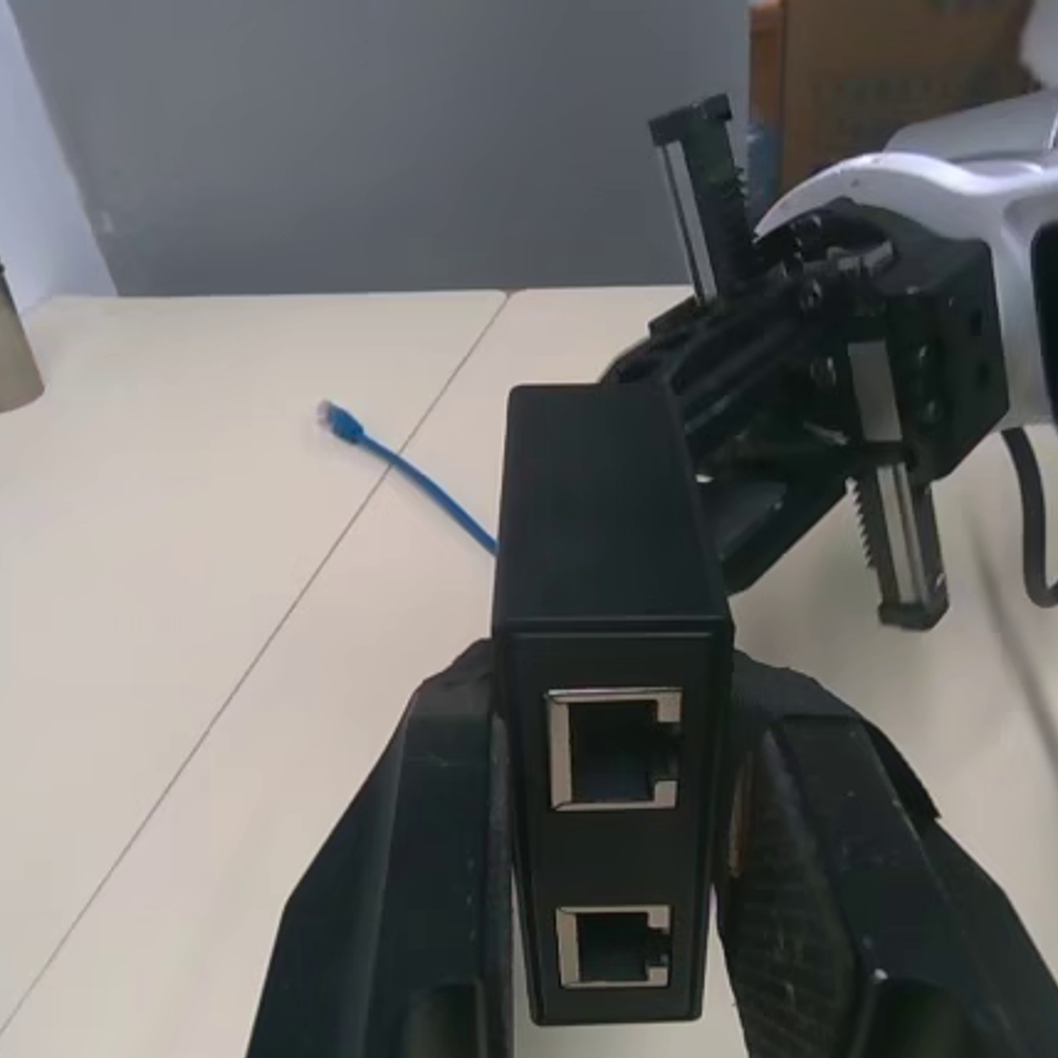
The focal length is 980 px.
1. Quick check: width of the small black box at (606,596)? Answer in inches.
0.8
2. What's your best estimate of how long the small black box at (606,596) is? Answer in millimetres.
73
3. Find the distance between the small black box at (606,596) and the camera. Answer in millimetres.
84
